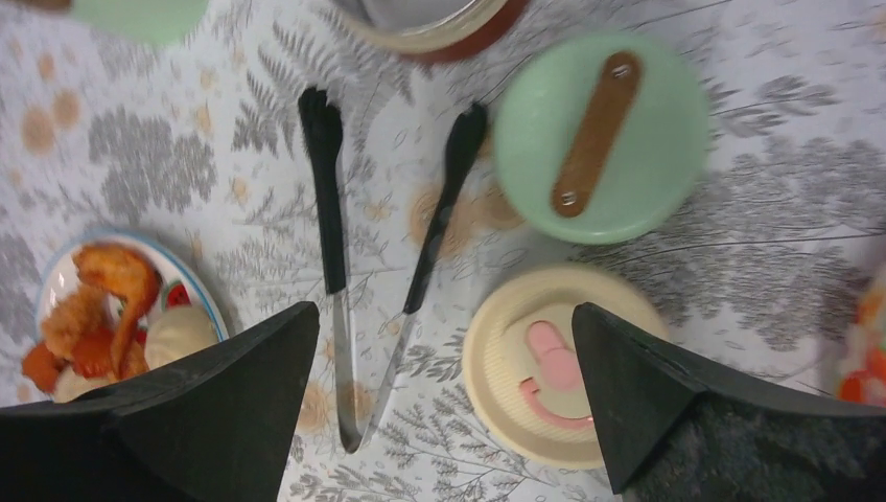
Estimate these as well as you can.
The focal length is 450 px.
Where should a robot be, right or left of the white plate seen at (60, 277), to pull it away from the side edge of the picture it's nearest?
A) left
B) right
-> B) right
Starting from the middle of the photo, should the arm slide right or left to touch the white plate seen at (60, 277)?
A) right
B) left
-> B) left
